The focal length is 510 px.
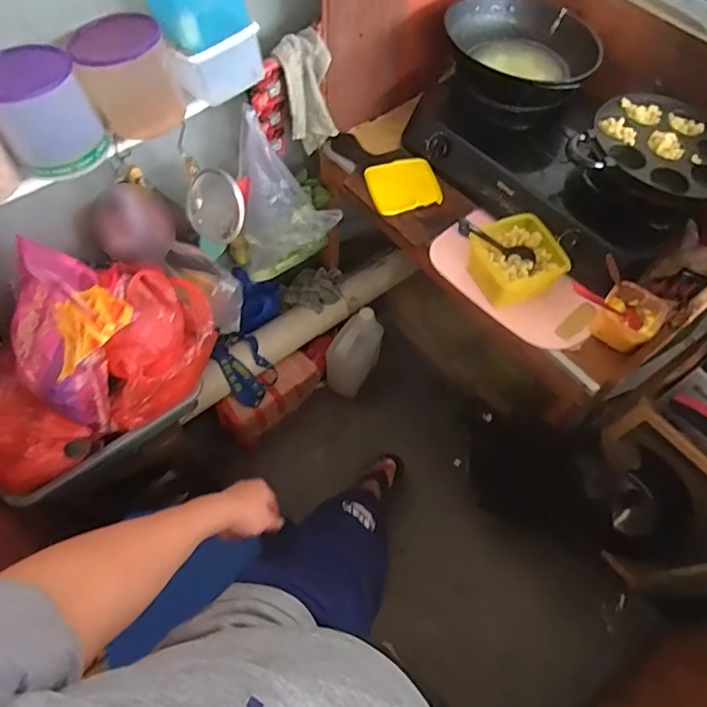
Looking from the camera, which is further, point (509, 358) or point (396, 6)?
point (509, 358)

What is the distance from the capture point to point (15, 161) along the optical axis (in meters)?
0.797

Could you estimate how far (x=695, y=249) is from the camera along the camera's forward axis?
927mm

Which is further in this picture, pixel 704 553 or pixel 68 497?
pixel 704 553

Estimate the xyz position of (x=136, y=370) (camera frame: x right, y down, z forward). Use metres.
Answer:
(-0.409, 0.032, 0.957)

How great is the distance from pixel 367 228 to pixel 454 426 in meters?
0.709

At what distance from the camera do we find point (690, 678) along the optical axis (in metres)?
0.992

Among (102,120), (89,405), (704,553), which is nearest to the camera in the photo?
(102,120)

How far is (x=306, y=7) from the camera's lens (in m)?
1.010

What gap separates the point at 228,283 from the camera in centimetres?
99.9

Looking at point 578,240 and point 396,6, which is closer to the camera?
point 578,240

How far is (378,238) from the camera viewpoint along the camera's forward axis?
1.725m

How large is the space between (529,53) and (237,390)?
3.548ft

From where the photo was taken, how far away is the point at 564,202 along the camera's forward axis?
3.416ft

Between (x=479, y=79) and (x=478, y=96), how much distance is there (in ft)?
0.114

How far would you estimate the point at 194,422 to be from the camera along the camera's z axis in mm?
1484

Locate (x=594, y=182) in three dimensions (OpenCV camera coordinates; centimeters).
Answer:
(47.7, -33.9, 100.4)

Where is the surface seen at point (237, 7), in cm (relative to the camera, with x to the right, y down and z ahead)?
(-19.0, -56.6, 82.9)

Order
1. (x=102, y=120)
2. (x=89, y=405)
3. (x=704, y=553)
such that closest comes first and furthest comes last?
(x=102, y=120)
(x=89, y=405)
(x=704, y=553)

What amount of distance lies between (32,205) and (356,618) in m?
0.849

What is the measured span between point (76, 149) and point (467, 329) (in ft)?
3.593

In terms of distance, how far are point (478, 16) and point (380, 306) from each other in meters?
0.803

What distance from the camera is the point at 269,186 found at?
1.088 metres
